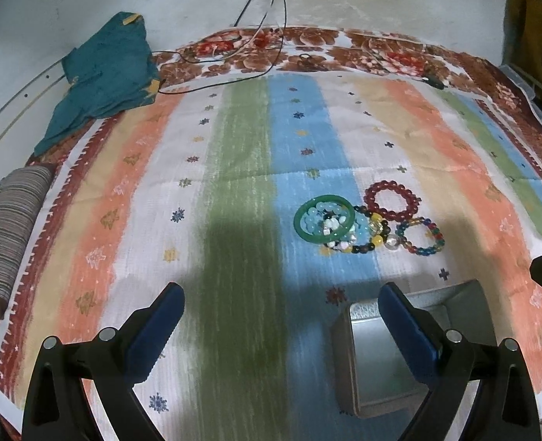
In the real scene, pixel <91, 122> and pixel <398, 88> are separated by 90.3 cm, point to point.
Pixel <172, 55> sits 68.8 cm from the camera.
From the look of it, pixel <257, 48> is 68.5 cm from the camera.
Weighing pixel <398, 88> against pixel <336, 59> for camera distance, the nearer is pixel <398, 88>.
From where the picture was taken, pixel <91, 122> is about 53.4 cm away.
